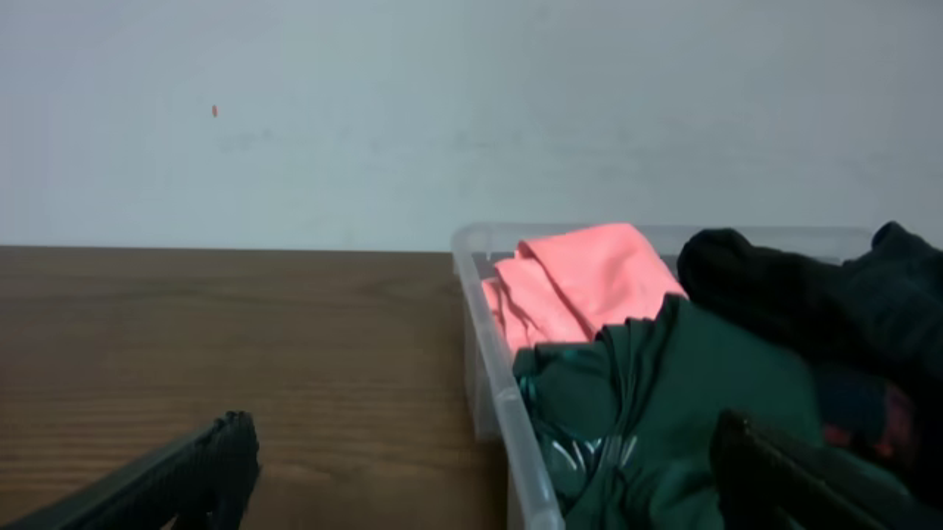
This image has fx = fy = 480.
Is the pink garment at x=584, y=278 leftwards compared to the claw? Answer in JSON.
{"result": false}
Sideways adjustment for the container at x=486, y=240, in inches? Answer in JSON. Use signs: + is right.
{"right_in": 0.3}
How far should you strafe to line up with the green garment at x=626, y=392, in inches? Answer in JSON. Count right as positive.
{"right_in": 2.8}
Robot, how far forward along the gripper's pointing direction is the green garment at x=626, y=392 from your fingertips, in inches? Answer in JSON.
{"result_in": 4.0}
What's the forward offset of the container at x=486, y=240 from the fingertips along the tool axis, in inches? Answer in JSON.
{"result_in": 10.1}
